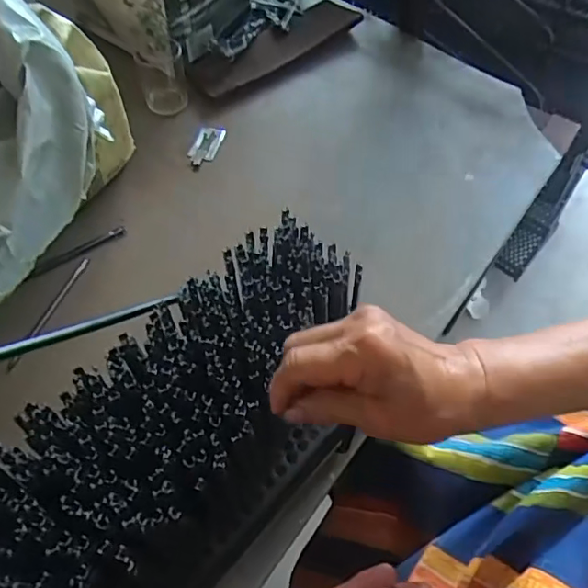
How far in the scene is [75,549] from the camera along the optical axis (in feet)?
0.948

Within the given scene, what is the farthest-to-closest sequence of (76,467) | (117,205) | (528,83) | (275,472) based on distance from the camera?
(528,83), (117,205), (275,472), (76,467)

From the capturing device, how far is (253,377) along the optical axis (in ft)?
1.140

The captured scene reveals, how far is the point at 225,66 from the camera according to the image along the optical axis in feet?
2.426

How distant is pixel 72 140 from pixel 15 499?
0.296 metres

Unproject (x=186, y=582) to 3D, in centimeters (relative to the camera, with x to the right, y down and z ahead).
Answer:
(-6.8, 18.4, 35.3)

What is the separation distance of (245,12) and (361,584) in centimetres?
77.2

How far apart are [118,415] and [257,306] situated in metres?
0.114

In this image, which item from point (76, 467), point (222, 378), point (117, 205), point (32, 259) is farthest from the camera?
point (117, 205)

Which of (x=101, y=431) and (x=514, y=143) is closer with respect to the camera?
(x=101, y=431)

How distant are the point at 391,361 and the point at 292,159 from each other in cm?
41.2

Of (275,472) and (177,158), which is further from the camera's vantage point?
(177,158)

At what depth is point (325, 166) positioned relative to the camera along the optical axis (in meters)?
0.645

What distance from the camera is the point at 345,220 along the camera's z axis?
23.99 inches

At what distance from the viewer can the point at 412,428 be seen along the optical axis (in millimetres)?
297

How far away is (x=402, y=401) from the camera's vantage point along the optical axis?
0.955 feet

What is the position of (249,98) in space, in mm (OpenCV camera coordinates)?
(-58, -252, 713)

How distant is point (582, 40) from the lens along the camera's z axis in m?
0.720

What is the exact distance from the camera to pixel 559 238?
1320 mm

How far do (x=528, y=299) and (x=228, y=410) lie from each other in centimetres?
104.5

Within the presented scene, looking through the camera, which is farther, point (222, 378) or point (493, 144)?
point (493, 144)

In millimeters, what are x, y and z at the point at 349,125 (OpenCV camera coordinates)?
(69, -209, 686)

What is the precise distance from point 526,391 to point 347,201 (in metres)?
0.358
